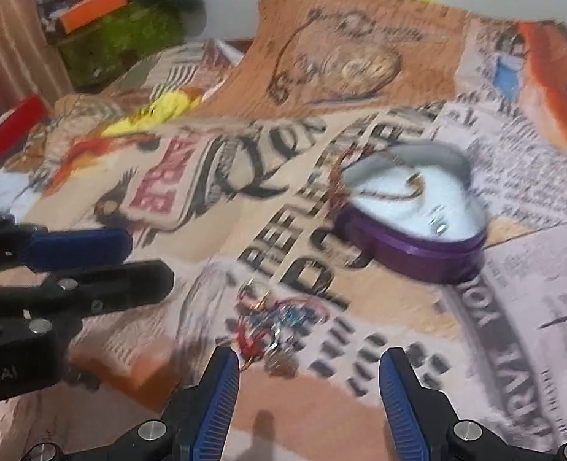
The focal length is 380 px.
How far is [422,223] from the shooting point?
0.22 meters

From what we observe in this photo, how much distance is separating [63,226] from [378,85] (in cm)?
45.0

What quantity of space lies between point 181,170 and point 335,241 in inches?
6.54

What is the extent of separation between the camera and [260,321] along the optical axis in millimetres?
195

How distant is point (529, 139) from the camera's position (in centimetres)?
29.2

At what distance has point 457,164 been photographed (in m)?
0.24

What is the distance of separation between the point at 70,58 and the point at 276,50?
137.7 centimetres

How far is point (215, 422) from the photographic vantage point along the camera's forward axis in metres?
0.08

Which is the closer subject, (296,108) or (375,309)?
(375,309)

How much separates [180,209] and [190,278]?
106 millimetres

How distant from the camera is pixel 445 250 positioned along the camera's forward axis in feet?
0.63

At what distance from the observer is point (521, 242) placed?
21.5cm

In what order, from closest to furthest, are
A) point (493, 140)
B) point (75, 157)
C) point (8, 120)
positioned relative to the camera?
point (493, 140)
point (75, 157)
point (8, 120)

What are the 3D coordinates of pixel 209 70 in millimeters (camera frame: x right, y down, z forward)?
(-211, -455, 994)

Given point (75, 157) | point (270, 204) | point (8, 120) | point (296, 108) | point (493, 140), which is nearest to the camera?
point (270, 204)

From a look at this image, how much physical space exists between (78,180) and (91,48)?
139.9 cm

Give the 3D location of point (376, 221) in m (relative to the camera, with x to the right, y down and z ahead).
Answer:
(0.052, -0.005, 0.208)

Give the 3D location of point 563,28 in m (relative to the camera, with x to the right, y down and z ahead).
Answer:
(0.548, -0.427, 0.527)

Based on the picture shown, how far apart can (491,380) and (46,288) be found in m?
0.19

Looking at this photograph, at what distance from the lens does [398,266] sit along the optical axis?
21.2 centimetres

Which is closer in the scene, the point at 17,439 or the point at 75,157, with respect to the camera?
the point at 17,439

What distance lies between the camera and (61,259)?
0.507 feet

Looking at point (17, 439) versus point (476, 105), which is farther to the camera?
point (476, 105)
